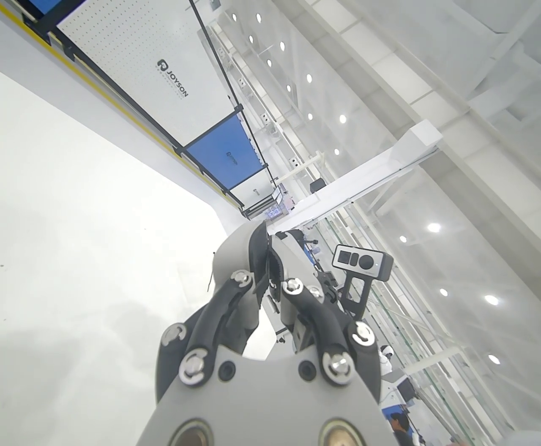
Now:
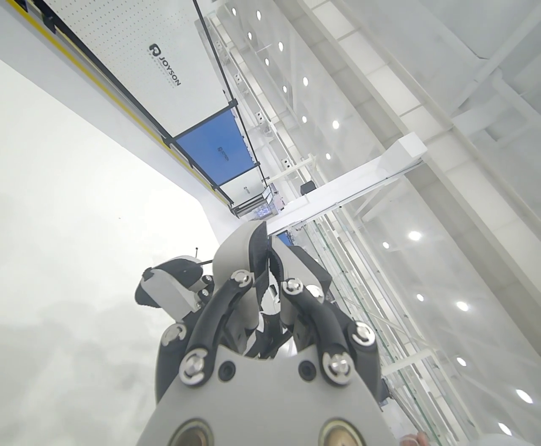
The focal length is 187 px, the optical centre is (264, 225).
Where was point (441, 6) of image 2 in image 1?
out of view
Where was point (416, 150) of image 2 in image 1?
[430, 138]
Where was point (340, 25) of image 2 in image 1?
[341, 17]
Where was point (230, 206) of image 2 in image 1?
[241, 209]
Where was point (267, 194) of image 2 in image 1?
[276, 195]
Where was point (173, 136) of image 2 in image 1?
[183, 145]
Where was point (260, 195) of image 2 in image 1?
[270, 196]
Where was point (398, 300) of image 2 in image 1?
[420, 296]
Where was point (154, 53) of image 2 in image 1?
[162, 68]
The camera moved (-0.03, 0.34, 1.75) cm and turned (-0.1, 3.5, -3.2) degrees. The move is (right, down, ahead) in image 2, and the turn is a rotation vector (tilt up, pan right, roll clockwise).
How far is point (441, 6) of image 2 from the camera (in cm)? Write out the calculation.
Same point in image 1: out of view, so can't triangulate
Estimated depth ≈ 227.3 cm
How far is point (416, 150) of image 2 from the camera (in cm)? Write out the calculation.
Same point in image 1: (430, 138)
Lens distortion: small
With the camera's turn undone = (430, 138) rotated by (0.1, -3.5, 3.2) degrees = (415, 151)
Parallax in x = 415 − 416 = -1 px, too small to triangulate
Estimated depth ≈ 248.6 cm
